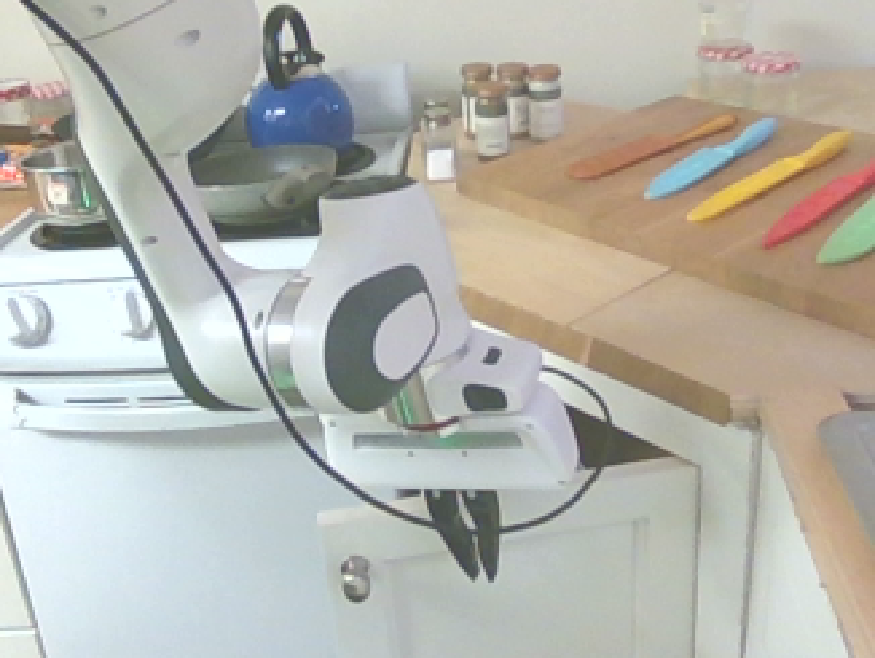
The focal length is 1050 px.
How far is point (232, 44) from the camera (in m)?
0.556
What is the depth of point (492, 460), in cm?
79.2
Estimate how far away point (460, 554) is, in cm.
85.6
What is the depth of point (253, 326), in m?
0.680
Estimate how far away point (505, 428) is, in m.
0.778
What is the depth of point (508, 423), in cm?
77.2
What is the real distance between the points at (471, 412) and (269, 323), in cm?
17.8
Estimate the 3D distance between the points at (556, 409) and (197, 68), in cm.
38.2
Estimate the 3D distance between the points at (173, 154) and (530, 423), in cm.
32.4
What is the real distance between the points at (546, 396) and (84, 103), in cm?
38.8
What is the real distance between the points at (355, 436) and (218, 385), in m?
0.160
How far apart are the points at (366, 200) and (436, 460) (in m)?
0.227
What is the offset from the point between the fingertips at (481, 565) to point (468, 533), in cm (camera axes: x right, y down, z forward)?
-1.1, -2.8, -0.6
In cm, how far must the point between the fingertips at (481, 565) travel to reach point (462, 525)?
4.3
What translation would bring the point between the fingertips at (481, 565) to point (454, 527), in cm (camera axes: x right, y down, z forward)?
-2.3, -3.7, -2.2
